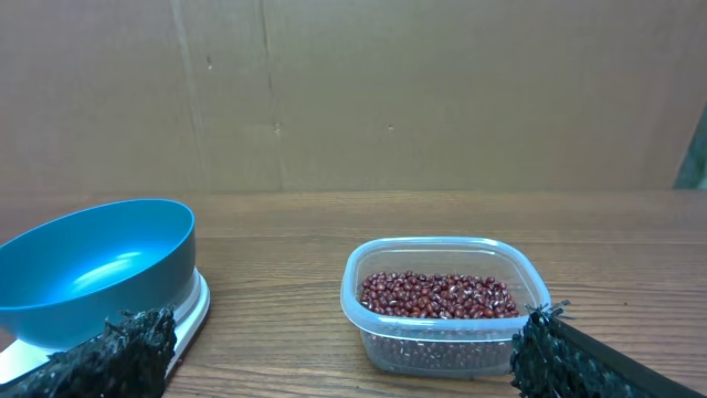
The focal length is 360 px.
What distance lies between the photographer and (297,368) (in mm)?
304

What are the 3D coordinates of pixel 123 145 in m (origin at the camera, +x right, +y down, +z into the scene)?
(-0.414, -0.095, 0.648)

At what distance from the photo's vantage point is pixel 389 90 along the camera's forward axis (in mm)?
571

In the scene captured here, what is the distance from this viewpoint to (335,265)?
43.7 cm

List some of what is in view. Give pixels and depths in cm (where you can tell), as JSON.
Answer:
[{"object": "clear plastic tub", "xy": [365, 321]}, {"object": "white scale", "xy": [189, 310], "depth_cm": 33.7}, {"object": "empty blue bowl", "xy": [95, 265], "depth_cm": 37.0}]

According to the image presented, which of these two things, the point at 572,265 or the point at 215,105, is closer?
the point at 572,265

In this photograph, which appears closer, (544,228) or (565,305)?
(565,305)

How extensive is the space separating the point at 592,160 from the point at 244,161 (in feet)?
1.946

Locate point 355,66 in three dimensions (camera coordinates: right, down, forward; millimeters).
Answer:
(7, -204, 561)

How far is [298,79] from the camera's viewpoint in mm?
575

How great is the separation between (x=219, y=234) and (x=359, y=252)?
0.904ft

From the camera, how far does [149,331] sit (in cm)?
8.3

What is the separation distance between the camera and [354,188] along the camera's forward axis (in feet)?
2.118

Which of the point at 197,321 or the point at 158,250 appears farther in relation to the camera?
the point at 158,250

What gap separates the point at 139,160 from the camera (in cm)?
65.8

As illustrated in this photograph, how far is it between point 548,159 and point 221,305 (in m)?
0.544

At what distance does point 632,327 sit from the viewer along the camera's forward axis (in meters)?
0.326

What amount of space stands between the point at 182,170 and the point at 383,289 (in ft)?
1.632
